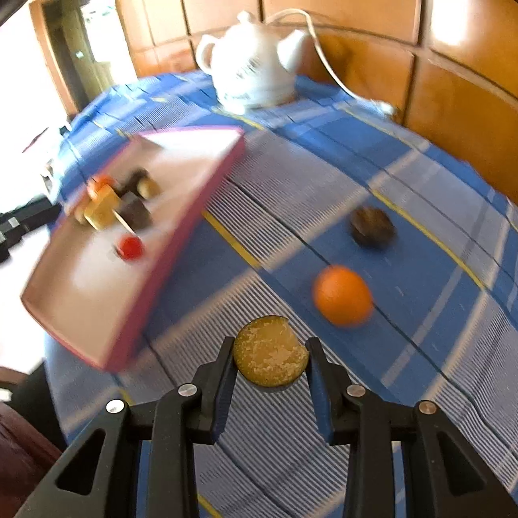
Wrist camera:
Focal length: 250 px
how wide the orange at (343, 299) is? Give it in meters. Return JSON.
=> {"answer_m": 0.047}
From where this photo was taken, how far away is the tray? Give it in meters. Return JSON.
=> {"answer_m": 0.196}
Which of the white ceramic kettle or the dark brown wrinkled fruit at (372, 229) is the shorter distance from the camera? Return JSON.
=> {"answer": "dark brown wrinkled fruit"}
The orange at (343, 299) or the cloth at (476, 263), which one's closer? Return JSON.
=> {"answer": "orange"}
